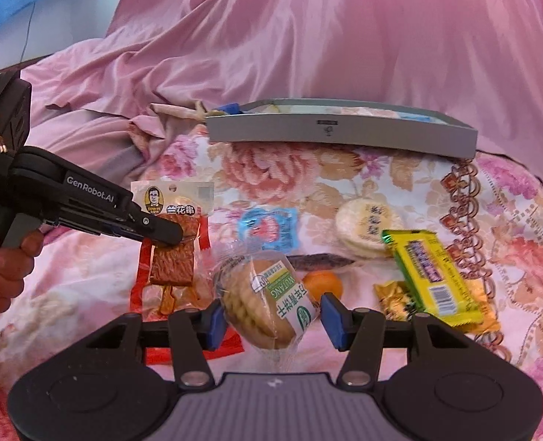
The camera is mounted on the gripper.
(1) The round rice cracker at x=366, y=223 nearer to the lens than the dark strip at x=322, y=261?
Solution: No.
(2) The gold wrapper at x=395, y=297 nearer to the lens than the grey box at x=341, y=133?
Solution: Yes.
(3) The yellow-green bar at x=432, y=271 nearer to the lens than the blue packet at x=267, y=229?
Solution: Yes.
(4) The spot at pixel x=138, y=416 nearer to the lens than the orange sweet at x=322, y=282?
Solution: Yes.
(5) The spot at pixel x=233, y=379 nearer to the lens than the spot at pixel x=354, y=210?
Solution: Yes.
